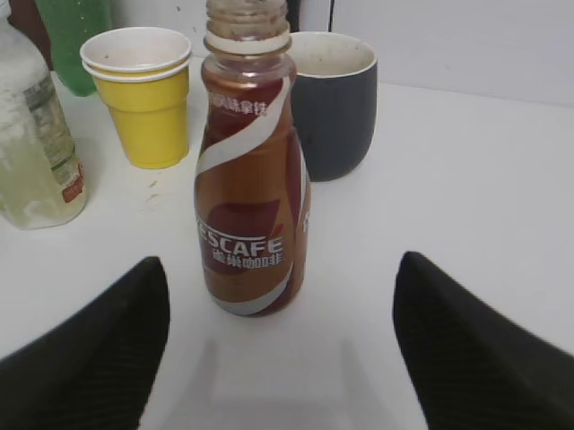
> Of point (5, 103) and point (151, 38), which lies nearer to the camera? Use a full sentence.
Of the two, point (5, 103) and point (151, 38), the one nearest the camera is point (5, 103).
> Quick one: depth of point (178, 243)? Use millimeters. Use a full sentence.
The depth of point (178, 243) is 275 mm.
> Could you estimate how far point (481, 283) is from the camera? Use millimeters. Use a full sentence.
The picture puts point (481, 283) at a depth of 258 mm.
